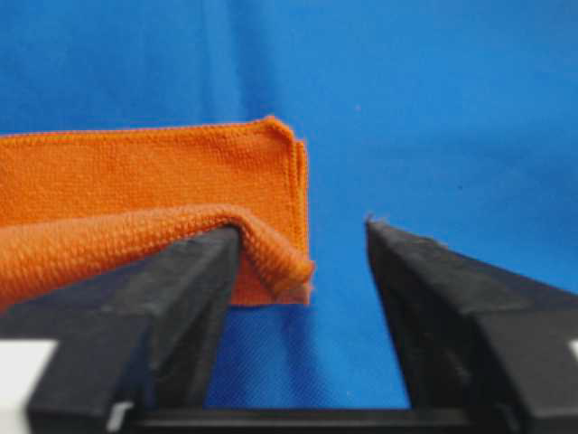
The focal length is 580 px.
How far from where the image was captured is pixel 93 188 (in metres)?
0.24

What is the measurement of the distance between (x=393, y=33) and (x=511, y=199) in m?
0.11

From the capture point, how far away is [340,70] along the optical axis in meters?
0.29

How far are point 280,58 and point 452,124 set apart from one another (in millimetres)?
92

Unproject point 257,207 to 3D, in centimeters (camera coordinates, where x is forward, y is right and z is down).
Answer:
(24.7, -0.9, -0.3)

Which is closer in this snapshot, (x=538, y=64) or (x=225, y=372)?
(x=225, y=372)

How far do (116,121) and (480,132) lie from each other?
17.6 centimetres

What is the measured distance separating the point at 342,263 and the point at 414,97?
0.318ft

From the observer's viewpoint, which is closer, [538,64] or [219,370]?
[219,370]

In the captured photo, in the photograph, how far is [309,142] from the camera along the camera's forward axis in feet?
0.90

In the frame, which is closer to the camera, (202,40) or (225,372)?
(225,372)

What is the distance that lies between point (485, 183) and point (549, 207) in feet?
0.10

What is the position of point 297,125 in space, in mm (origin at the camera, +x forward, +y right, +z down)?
(277, 9, -42)

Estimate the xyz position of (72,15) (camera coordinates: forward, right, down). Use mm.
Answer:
(296, -107, -102)

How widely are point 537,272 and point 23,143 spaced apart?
0.23 metres

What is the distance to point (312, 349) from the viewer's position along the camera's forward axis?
0.23m

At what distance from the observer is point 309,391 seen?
227 mm

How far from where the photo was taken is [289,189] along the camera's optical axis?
0.25 m

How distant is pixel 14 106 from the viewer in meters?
0.27

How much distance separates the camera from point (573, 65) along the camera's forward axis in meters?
0.30

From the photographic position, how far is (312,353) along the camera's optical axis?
0.768 feet
